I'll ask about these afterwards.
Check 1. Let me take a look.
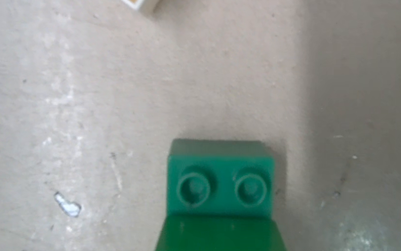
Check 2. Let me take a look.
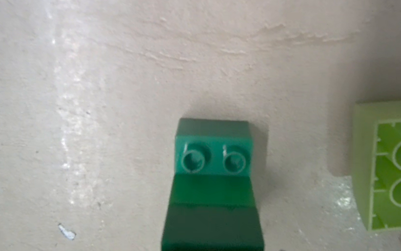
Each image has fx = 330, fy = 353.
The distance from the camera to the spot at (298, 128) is 5.9 in.
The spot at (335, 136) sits 5.9 in from the camera.
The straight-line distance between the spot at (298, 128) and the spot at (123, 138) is 3.1 in.
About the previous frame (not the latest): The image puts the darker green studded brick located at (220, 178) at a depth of 3.7 in.
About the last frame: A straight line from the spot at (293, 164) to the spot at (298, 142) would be 0.4 in long.
